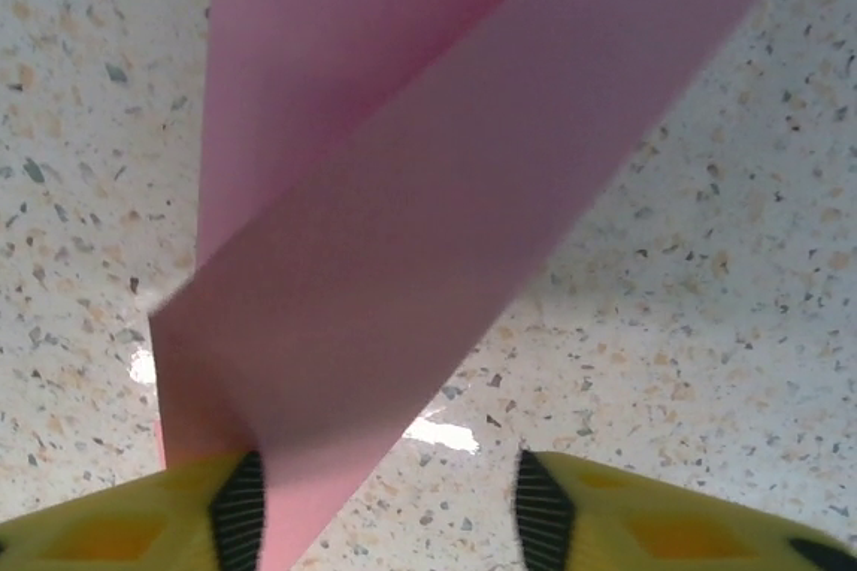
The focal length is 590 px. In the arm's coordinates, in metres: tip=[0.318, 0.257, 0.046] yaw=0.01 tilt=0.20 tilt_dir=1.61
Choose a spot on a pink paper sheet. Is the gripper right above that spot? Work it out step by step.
Pink paper sheet: at (583, 59)
Where the gripper would land: (390, 378)
Offset right in the picture: about 0.034 m
Offset up in the picture: about 0.065 m
Picture right, in the arm's axes = (cos(yaw), sin(yaw)) = (cos(0.01), sin(0.01)) = (1.000, 0.010)
Picture up, in the arm's axes = (-sin(yaw), cos(yaw)) = (-0.010, 1.000)
Move = offset right * picture right + offset up * picture up = 0.034 * (1.000, 0.010) + 0.065 * (-0.010, 1.000) = (0.033, 0.065) m
Target = tip + move = (0.318, 0.257) + (0.033, 0.065) = (0.351, 0.322) m
Distance to move = sqrt(0.033^2 + 0.065^2) = 0.073 m
Lined up (within 0.02 m)? 0.073 >= 0.02, so no
